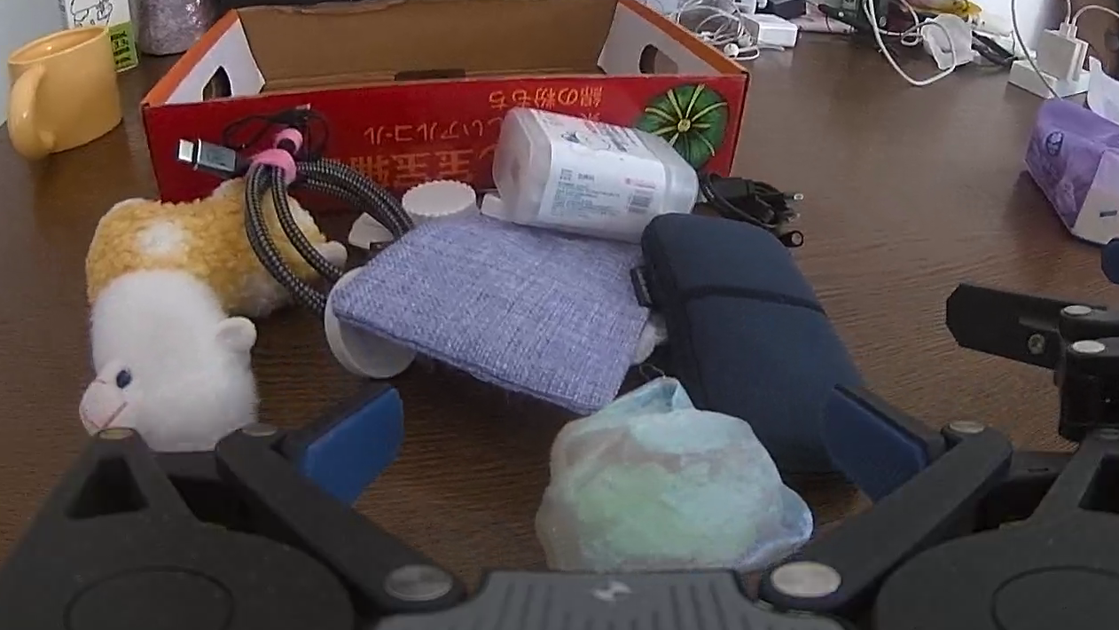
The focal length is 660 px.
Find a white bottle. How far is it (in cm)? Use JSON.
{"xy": [591, 175], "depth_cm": 28.5}
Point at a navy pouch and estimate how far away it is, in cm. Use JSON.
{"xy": [742, 317], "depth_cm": 22.9}
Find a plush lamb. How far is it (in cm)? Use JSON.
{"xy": [174, 307], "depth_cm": 17.9}
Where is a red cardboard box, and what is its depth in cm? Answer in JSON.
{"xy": [440, 129], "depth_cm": 31.7}
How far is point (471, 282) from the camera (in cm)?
22.3
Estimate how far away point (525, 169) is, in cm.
28.1
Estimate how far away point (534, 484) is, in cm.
20.0
